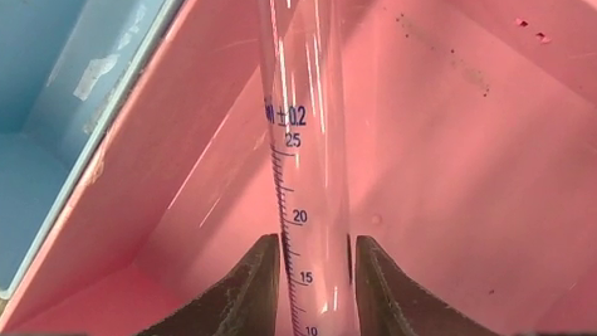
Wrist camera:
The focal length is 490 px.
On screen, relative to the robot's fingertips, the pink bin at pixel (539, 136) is higher.
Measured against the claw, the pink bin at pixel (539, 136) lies right.
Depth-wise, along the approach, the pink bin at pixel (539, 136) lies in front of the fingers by 4.2 centimetres.
